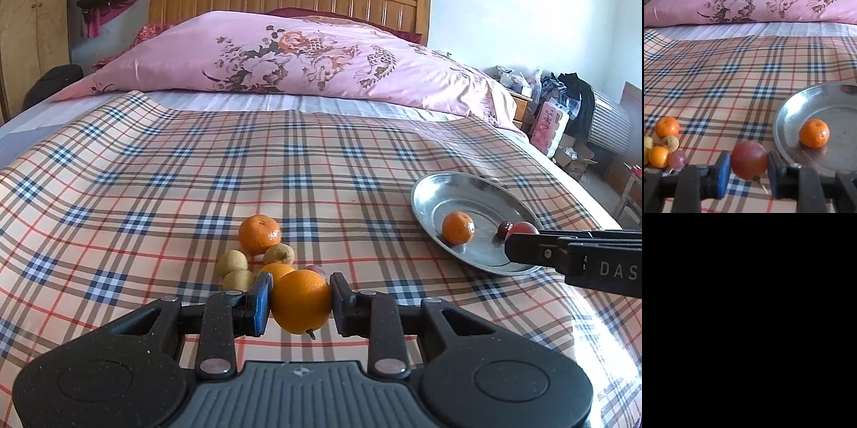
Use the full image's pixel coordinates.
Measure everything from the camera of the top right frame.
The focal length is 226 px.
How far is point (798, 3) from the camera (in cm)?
78.0
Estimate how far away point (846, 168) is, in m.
0.273
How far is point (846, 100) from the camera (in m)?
0.366
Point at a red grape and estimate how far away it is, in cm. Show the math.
Location: (749, 160)
Edge pixels: (749, 141), (749, 180)
Size in the image = 180 - 141 = 39 px
Physical size: about 2.5 cm
Depth = focal length * physical size / size in the image = 226 * 2.5 / 39 = 14.5 cm
